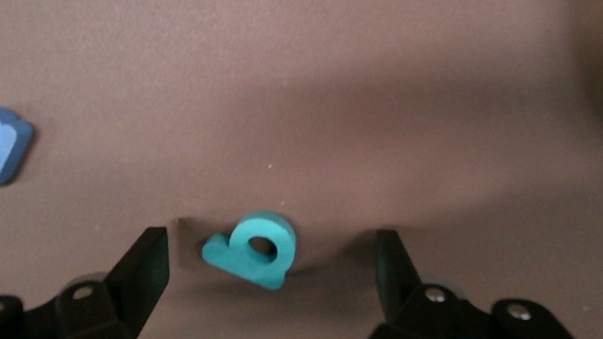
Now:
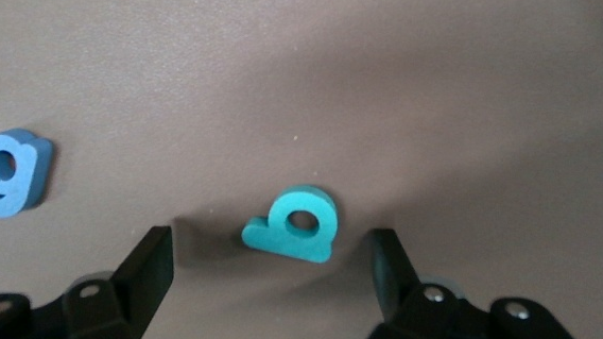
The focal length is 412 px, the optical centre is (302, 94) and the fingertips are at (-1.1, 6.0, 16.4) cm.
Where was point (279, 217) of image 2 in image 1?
[240, 239]
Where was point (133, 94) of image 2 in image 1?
[121, 95]
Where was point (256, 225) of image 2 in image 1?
[217, 244]
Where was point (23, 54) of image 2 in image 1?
[21, 37]
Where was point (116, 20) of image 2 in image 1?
[118, 22]
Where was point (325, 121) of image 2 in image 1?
[301, 155]
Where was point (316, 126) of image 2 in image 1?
[292, 159]
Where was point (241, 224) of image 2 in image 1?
[203, 239]
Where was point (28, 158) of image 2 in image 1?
[6, 139]
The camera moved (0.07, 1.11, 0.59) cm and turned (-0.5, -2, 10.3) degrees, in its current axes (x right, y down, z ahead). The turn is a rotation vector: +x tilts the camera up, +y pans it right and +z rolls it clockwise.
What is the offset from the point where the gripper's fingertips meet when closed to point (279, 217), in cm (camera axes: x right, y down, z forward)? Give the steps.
In image 1: (240, 239)
Lens distortion: small
Corrected for the turn = (240, 239) rotated by (0.5, 2, -10.3) degrees = (281, 242)
Shift in y = 242 - 217 = 25 px
Pixels from centre = 242 - 94 = 148 px
Depth = (focal length * move down - pixels from centre * move ahead) / shift = (412 * 1.11 - 148 * 0.59) / 25 = (457.32 - 87.32) / 25 = 370 / 25 = 14.8 cm
Right of the camera = (x - centre x) * depth / focal length = (279 - 302) * 14.8 / 412 = -0.8 cm
Down from the camera = (y - centre y) * depth / focal length = (217 - 94) * 14.8 / 412 = 4.4 cm
Offset = (right, down, depth) - fingertips = (-0.8, 4.4, 14.8) - (-1.1, 6.0, 16.4) = (0.3, -1.6, -1.6) cm
Would closing now pinch that exact spot? maybe
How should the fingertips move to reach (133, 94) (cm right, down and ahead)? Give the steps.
In image 1: (121, 95)
Lens distortion: small
Corrected for the turn = (121, 95) rotated by (0.5, 2, -10.3) degrees = (141, 122)
Shift in y = 122 - 94 = 28 px
Pixels from centre = 122 - 94 = 28 px
Depth = (focal length * move down - pixels from centre * move ahead) / shift = (412 * 1.11 - 28 * 0.59) / 28 = (457.32 - 16.52) / 28 = 440.8 / 28 = 15.7 cm
Right of the camera = (x - centre x) * depth / focal length = (133 - 302) * 15.7 / 412 = -6.4 cm
Down from the camera = (y - centre y) * depth / focal length = (94 - 94) * 15.7 / 412 = 0.0 cm
Offset = (right, down, depth) - fingertips = (-6.4, 0.0, 15.7) - (-1.1, 6.0, 16.4) = (-5.3, -6.0, -0.7) cm
Would closing now pinch that exact spot? no
